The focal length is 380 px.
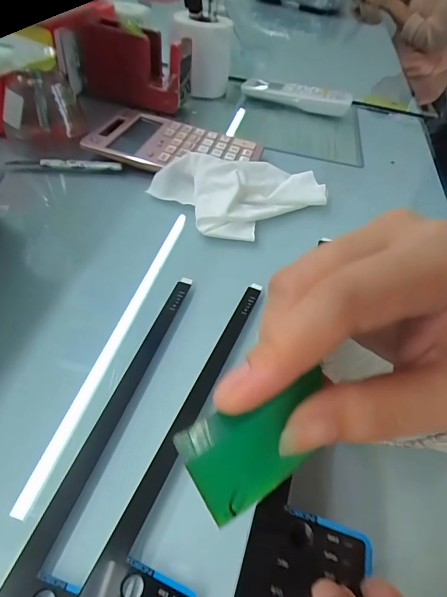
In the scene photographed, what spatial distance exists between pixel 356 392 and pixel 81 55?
1.766ft

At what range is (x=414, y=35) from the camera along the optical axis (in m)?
1.379

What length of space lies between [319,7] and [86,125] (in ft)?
4.324

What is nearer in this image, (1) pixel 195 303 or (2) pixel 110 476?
(2) pixel 110 476

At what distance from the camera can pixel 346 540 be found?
0.142 metres

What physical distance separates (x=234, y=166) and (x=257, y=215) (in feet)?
0.172

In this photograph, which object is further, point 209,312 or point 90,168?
point 90,168

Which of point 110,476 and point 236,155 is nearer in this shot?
point 110,476

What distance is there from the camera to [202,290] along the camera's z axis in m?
0.284

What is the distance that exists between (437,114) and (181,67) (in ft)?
5.302

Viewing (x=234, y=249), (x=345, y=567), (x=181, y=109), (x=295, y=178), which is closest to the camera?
(x=345, y=567)

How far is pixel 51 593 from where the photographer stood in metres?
0.151

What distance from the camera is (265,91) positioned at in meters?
0.556

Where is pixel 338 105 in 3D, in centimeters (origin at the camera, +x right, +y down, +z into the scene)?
(16.3, -27.2, 53.5)

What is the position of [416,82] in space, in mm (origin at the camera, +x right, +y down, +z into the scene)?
(769, -857, 1500)

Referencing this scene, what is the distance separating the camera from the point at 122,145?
1.714 ft

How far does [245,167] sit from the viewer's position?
362 millimetres

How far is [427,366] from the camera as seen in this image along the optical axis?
125mm

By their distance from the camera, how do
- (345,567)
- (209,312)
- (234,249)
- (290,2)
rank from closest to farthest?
1. (345,567)
2. (209,312)
3. (234,249)
4. (290,2)

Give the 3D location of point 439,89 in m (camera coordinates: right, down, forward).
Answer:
(0.874, -0.845, 1.530)

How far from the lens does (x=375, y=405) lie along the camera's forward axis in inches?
4.43

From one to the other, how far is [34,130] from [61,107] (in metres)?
0.038

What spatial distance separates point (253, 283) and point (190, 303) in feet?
0.172
